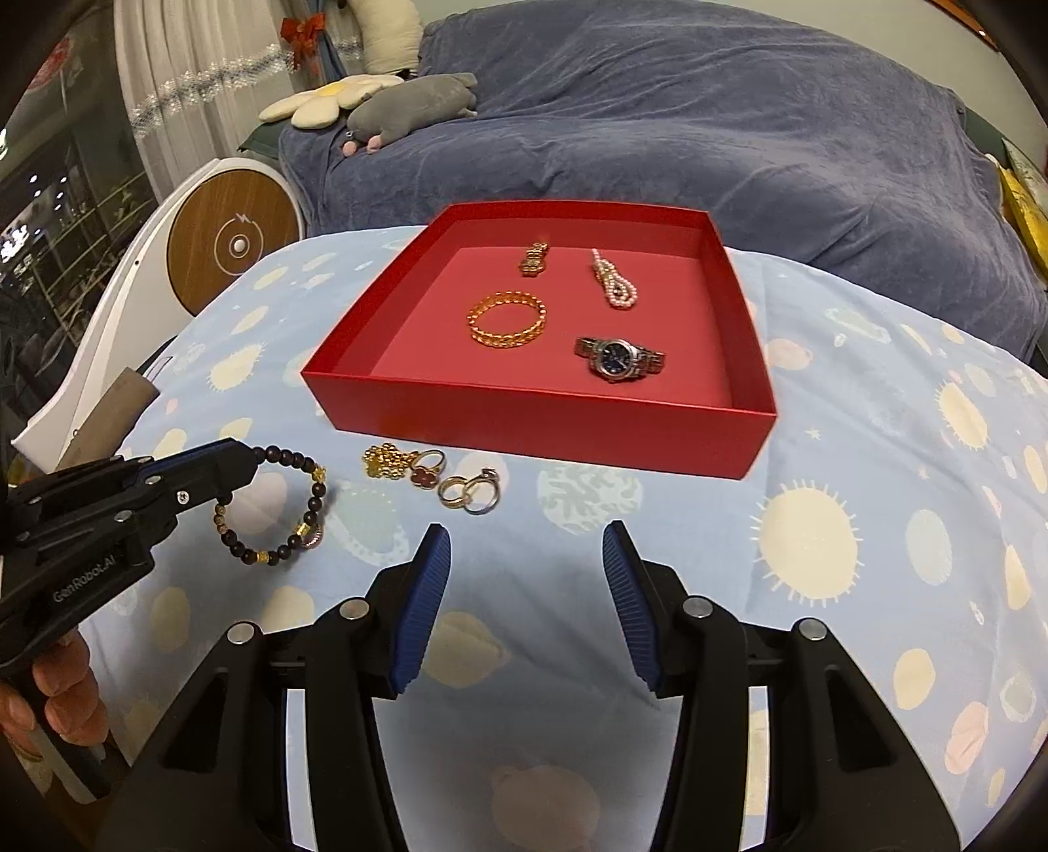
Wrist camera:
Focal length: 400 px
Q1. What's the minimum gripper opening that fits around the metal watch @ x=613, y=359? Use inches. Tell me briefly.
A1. The metal watch @ x=613, y=359 measures 1.0 in across.

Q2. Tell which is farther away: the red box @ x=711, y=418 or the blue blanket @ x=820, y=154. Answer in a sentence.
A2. Of the red box @ x=711, y=418 and the blue blanket @ x=820, y=154, the camera is farther from the blue blanket.

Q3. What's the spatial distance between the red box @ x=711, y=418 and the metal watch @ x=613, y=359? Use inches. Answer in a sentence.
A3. From the red box @ x=711, y=418 to the metal watch @ x=613, y=359 it is 3.4 in.

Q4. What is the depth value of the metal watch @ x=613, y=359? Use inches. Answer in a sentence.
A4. The metal watch @ x=613, y=359 appears at a camera distance of 9.0 in.

